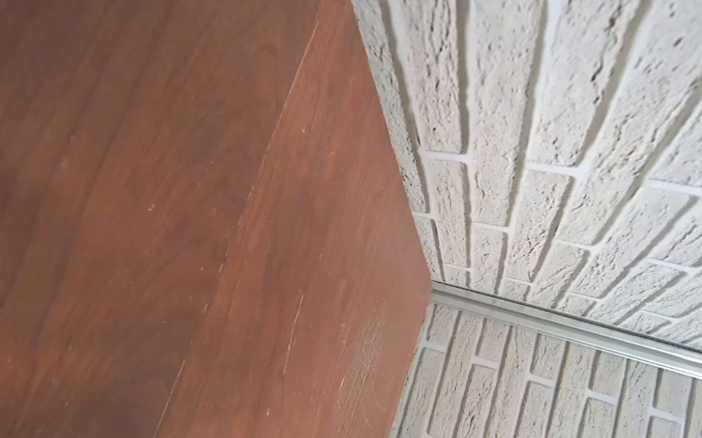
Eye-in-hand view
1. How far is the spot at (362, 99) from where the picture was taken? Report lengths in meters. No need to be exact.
0.32
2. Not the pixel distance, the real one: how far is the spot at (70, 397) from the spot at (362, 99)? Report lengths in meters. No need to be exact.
0.25
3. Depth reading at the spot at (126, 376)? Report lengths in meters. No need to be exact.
0.16
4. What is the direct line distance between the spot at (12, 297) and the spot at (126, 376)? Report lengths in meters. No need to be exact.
0.06
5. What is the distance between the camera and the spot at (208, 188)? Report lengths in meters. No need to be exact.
0.19
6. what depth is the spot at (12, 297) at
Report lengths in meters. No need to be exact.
0.12
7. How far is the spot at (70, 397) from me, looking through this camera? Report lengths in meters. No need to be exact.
0.14
